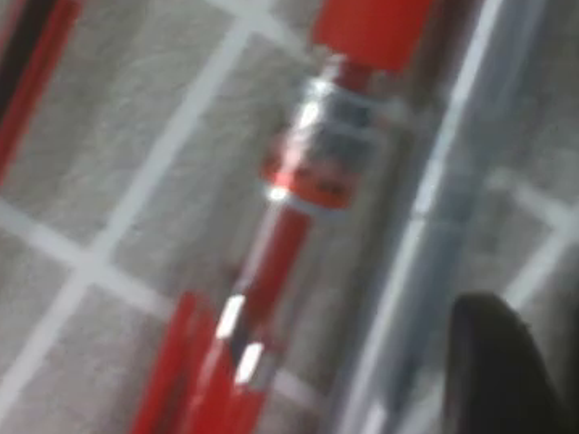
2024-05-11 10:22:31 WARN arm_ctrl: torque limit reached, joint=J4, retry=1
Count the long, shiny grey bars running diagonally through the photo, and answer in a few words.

Just one

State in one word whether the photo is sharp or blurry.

Blurry

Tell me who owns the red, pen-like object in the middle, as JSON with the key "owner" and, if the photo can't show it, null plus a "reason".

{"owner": null, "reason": "The photo can't show who owns it."}

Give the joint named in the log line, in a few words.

Joint J4

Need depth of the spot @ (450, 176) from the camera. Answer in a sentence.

The spot @ (450, 176) has a depth from the camera of 12.4 centimeters.

